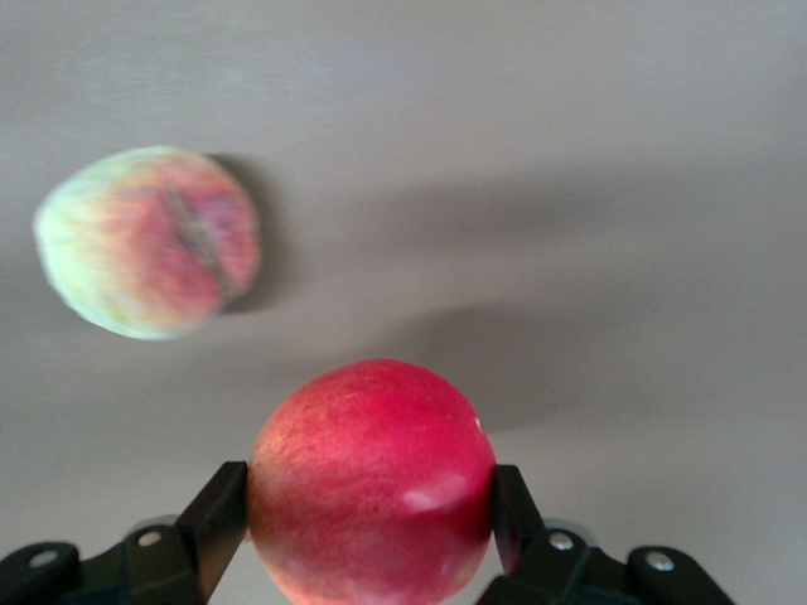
* **the deep red fruit near 371,469 / the peach near 149,240 distance (m):** 0.114
* **farther from viewpoint the peach near 149,240 vs the deep red fruit:** peach
* **the peach near 149,240 grip opening (m):** 0.079
